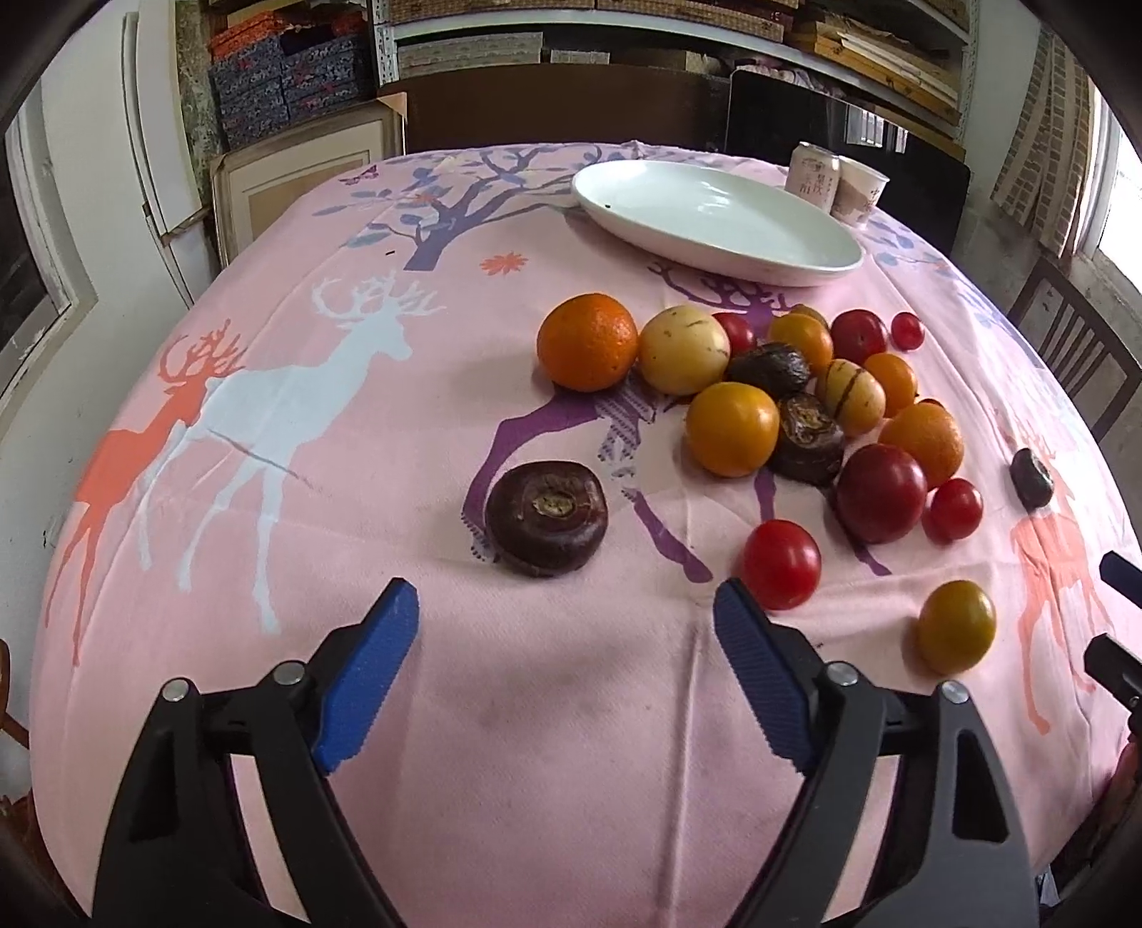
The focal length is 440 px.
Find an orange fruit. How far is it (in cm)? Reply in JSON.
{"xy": [589, 340], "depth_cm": 17.4}
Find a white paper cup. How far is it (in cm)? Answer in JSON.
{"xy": [862, 185], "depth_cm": 35.2}
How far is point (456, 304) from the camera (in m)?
0.243
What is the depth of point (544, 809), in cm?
9.9
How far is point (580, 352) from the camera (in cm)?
17.6
